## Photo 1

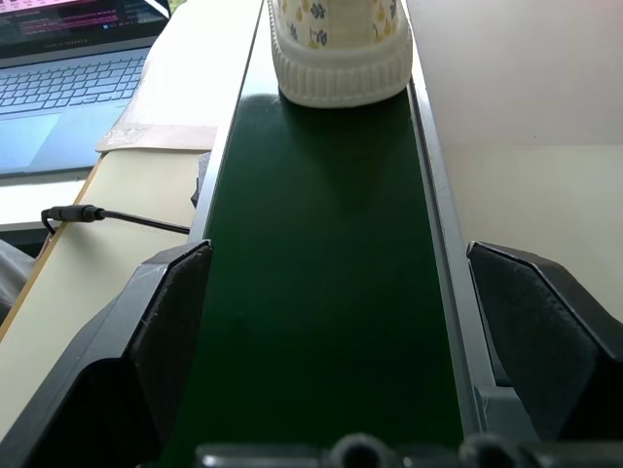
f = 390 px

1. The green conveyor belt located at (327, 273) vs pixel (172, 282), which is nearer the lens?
pixel (172, 282)
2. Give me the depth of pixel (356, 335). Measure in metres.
0.109m
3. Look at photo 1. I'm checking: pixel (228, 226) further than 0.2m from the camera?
no
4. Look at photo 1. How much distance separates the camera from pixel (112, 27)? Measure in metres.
0.483m
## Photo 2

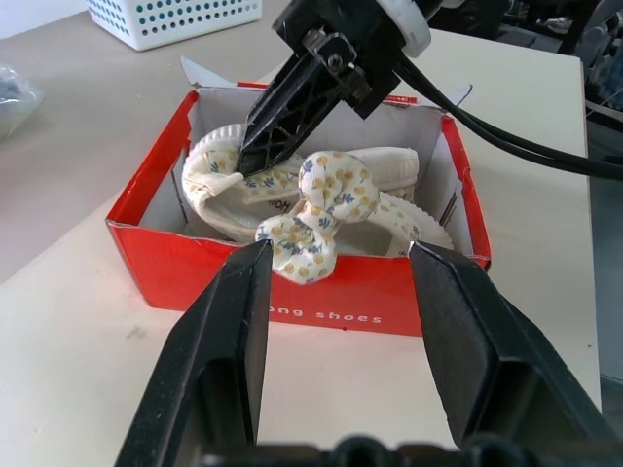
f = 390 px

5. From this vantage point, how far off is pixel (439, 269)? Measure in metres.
0.081m
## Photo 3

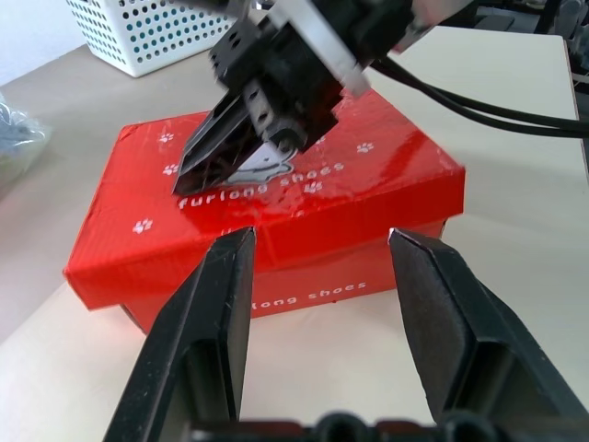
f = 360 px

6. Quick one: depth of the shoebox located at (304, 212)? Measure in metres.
0.177m
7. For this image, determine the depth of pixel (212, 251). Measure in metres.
0.080m
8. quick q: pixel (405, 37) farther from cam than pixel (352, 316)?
no
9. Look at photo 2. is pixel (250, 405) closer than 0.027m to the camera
no
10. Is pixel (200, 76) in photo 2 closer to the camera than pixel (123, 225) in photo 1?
no
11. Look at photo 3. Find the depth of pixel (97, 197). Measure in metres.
0.215m
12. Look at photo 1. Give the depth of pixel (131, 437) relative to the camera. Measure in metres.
0.063m
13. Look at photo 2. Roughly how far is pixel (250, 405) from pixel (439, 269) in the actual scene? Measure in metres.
0.046m
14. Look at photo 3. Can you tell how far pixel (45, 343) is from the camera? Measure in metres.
0.223m
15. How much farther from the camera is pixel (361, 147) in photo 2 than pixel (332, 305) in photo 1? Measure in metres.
0.170m
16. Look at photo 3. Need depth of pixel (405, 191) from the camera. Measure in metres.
0.181m
